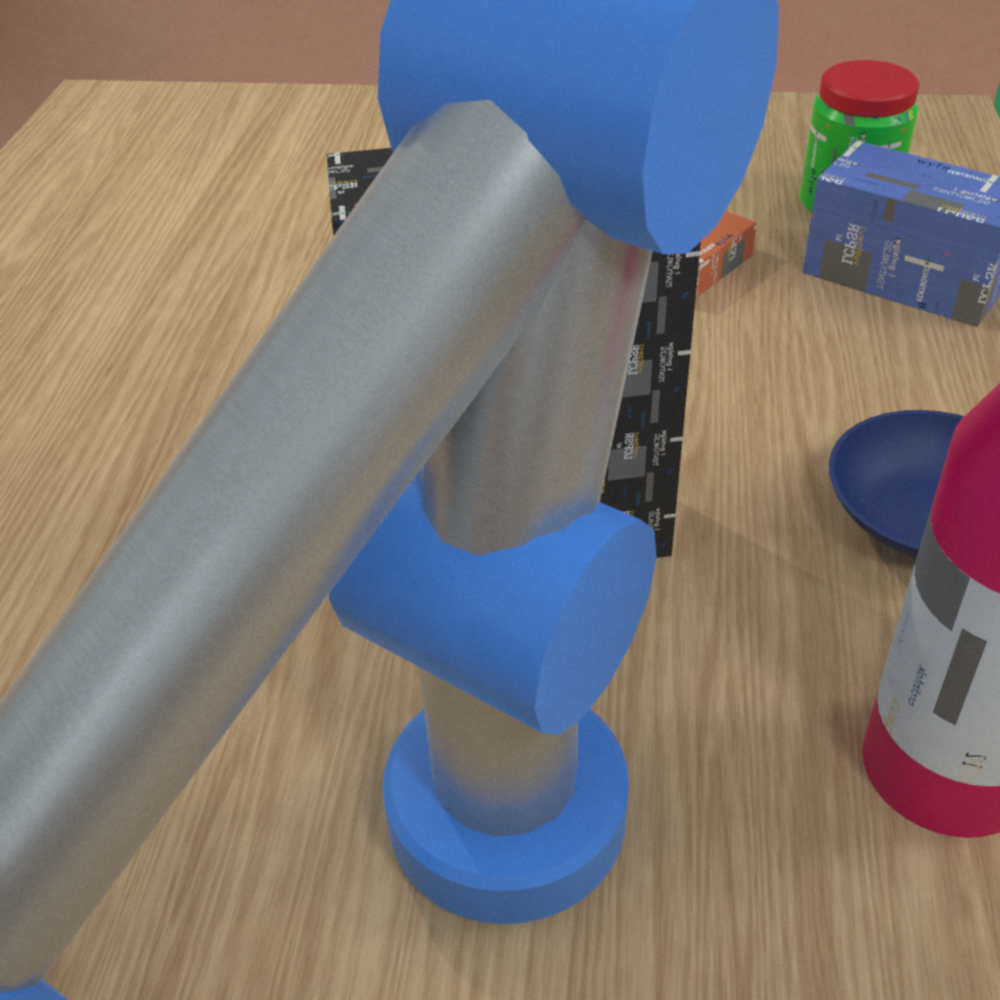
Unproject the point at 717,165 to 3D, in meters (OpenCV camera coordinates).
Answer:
(0.063, -0.098, 0.345)

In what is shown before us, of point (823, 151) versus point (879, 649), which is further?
point (823, 151)

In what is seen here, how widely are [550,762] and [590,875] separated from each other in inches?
2.46

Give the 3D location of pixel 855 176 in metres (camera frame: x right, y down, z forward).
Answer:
(0.241, -0.219, 0.802)

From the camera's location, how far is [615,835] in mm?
496

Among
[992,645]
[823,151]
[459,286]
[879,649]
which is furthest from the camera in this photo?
[823,151]

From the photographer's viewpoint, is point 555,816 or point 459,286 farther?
point 555,816

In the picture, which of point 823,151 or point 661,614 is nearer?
point 661,614

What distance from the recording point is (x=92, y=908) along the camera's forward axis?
1.216 ft

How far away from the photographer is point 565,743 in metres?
0.467

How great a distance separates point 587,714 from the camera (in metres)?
0.532

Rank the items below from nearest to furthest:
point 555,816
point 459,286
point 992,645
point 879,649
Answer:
point 459,286 < point 992,645 < point 555,816 < point 879,649

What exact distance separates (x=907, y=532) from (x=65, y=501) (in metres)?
0.485

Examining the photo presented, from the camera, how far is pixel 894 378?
76.1 cm

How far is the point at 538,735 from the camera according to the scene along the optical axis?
0.448 m

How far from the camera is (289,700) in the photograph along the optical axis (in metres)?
0.587

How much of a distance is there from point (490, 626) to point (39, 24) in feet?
9.993

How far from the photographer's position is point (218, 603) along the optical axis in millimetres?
337

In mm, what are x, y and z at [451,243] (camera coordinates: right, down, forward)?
(-13, -70, 324)

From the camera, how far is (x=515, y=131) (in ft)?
1.053

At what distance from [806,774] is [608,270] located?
0.977 ft

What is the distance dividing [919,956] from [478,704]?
0.216 metres

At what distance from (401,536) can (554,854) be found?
16.4 centimetres
